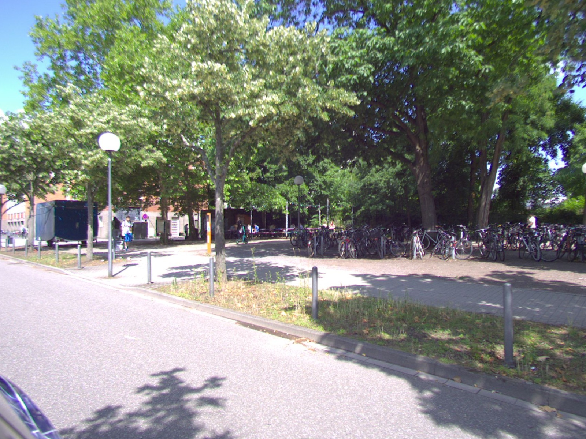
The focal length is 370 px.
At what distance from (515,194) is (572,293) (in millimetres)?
29448

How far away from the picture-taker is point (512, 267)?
977 cm

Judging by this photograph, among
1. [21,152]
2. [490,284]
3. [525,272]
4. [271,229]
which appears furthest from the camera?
[271,229]

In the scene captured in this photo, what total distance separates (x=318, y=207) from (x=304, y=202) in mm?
1891

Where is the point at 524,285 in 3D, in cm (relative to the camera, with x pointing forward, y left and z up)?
(744, -485, -133)

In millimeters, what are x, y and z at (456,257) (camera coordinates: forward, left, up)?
(12523, -5737, -1284)

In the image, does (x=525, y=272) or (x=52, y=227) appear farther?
(x=52, y=227)

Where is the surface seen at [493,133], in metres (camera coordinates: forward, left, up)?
(20.09, -11.33, 4.71)

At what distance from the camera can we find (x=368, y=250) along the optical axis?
13617 millimetres

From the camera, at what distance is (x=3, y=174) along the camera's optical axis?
19.1 meters

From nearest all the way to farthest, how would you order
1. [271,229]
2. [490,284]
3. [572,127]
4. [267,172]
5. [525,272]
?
1. [490,284]
2. [525,272]
3. [572,127]
4. [271,229]
5. [267,172]

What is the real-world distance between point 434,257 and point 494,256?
1.96 metres

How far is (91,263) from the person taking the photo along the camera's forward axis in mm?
14111

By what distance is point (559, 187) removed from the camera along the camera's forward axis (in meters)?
30.2

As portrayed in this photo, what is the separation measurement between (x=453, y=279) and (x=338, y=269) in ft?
10.7

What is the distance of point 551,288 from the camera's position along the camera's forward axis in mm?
6997

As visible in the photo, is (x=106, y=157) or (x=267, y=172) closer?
(x=106, y=157)

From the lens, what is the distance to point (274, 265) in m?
11.8

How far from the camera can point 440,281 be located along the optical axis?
26.7 ft

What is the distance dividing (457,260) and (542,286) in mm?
4659

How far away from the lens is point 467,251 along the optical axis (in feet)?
48.4

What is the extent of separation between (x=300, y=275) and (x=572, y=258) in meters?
9.14

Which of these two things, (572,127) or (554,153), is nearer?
(554,153)
